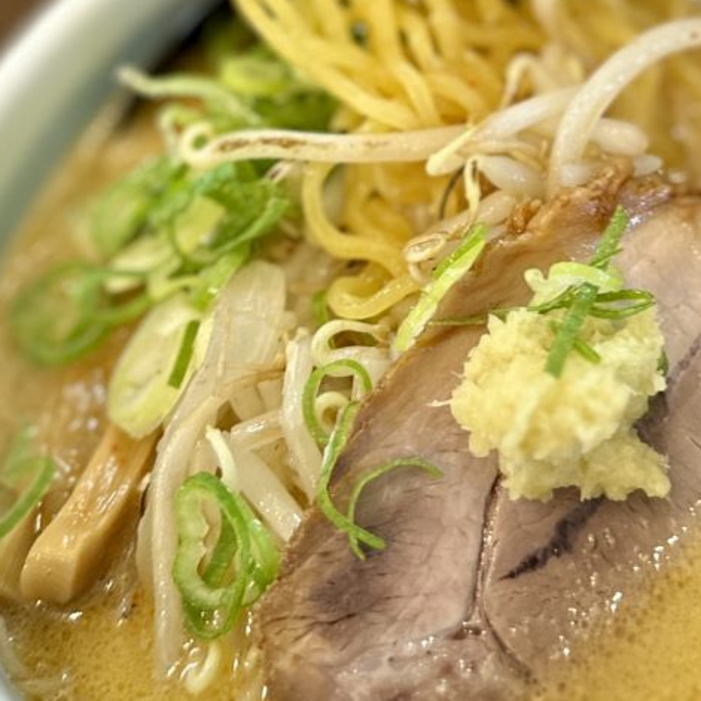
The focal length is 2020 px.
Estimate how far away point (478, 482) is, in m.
0.283
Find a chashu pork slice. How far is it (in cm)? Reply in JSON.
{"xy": [563, 548], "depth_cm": 28.0}
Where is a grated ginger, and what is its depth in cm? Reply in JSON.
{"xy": [566, 407], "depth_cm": 26.2}
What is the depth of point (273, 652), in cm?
27.8
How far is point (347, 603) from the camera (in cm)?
27.9
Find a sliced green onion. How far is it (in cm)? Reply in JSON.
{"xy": [334, 453], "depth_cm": 28.8}
